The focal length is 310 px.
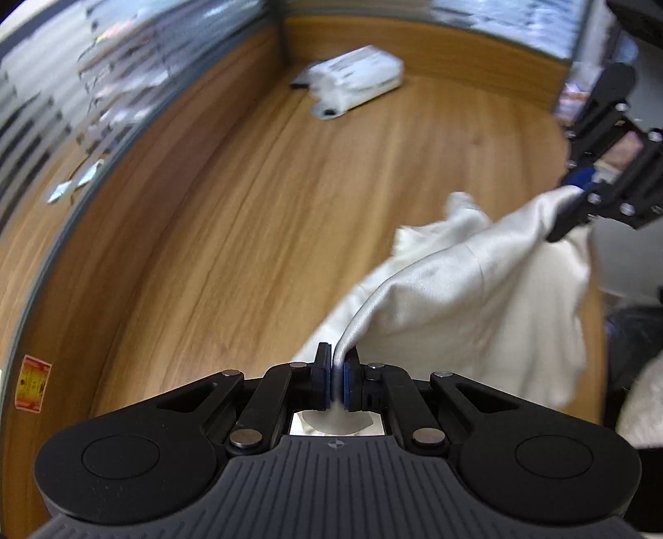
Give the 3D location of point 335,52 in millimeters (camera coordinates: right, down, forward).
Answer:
(-5, -432, 480)

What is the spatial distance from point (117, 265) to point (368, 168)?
1.109 feet

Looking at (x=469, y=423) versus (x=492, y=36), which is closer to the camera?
(x=469, y=423)

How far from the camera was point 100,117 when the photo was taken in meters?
0.22

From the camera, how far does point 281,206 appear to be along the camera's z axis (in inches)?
14.32

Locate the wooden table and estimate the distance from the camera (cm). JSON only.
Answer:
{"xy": [248, 231], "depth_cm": 35.1}

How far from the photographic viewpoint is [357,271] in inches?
12.57

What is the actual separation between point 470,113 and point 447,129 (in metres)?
0.08

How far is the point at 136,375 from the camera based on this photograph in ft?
0.92

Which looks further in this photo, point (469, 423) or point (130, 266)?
point (130, 266)

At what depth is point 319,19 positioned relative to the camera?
1.378 ft

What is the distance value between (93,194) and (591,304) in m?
0.58

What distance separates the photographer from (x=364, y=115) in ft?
1.45

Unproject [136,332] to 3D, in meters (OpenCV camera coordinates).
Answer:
(-0.238, 0.067, 0.304)

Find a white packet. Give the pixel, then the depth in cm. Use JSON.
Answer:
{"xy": [356, 81], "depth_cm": 41.9}

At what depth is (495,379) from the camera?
0.23m

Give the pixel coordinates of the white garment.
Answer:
[476,299]

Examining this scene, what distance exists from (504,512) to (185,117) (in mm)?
455

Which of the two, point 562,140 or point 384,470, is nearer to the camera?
point 384,470

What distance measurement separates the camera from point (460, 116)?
437 mm
